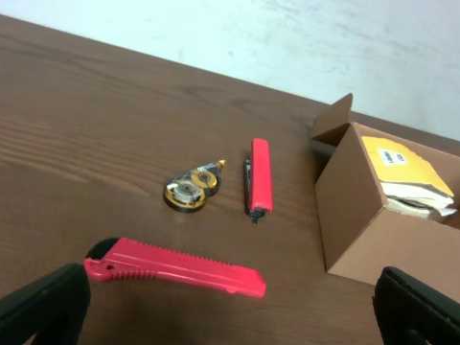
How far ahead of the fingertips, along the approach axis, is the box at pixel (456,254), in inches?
5.2 in or so.
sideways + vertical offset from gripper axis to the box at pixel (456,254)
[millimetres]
The gripper should go 190 mm to the right and 103 mm down.
